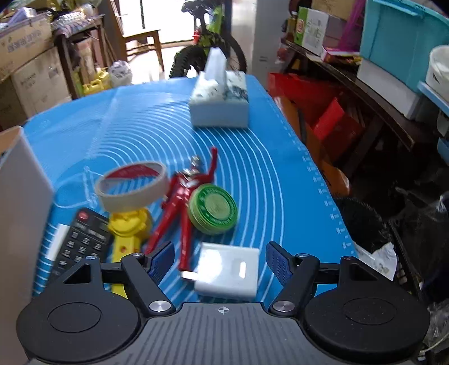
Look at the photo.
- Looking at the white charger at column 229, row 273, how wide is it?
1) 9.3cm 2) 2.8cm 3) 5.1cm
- 3
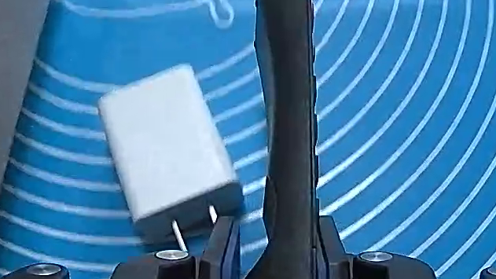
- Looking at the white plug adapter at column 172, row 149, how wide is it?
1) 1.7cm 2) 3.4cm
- 2
